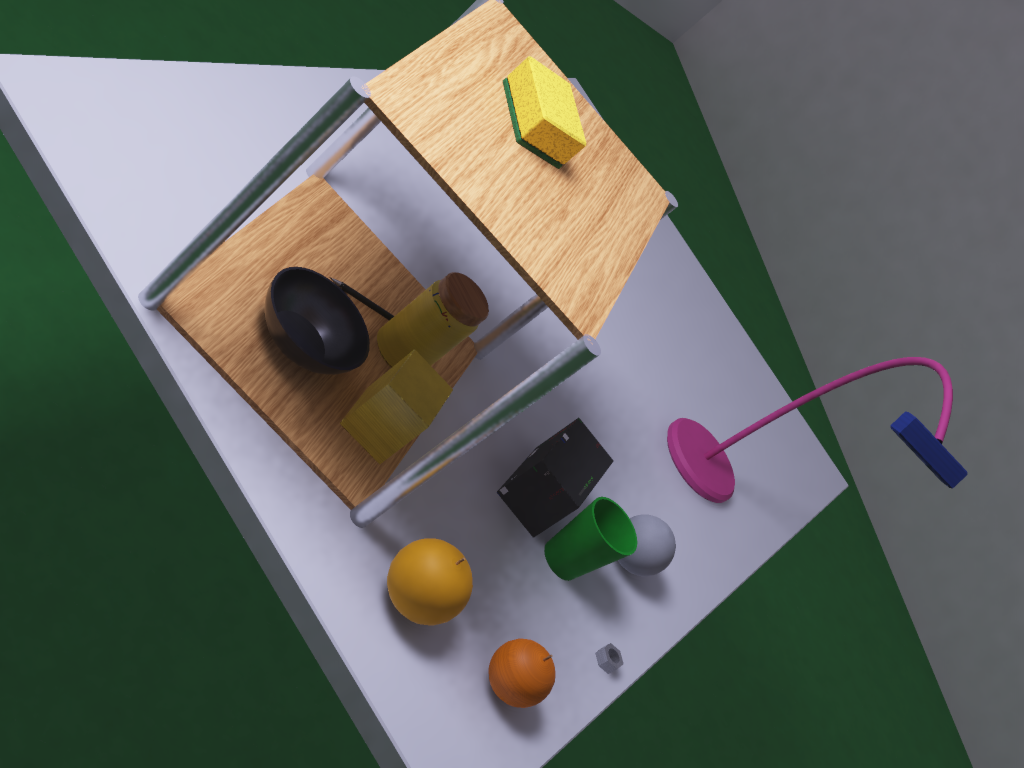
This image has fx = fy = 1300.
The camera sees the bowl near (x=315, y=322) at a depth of 1.3 m.
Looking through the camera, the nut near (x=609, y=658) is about 1.3 m away.
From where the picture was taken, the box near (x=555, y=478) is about 1.4 m away.
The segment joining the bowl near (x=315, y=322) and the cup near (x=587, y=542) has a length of 0.4 m.
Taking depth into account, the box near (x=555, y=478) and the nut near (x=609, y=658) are 0.2 m apart.
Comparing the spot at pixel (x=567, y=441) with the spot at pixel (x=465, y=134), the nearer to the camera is the spot at pixel (x=465, y=134).
